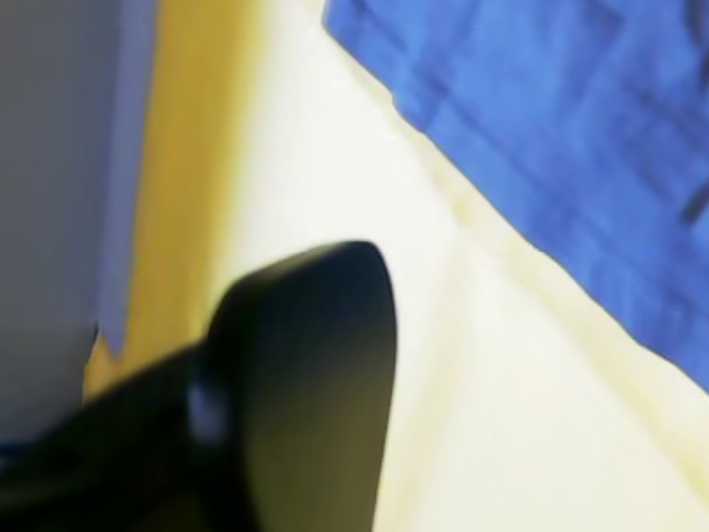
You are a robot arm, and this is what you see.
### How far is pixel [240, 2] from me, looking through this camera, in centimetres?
43.8 cm

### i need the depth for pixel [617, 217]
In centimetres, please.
20.9 cm

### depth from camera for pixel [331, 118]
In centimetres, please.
36.2 cm

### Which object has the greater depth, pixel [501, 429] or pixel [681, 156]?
Pixel [501, 429]

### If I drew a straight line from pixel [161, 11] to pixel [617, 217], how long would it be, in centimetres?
38.8 cm

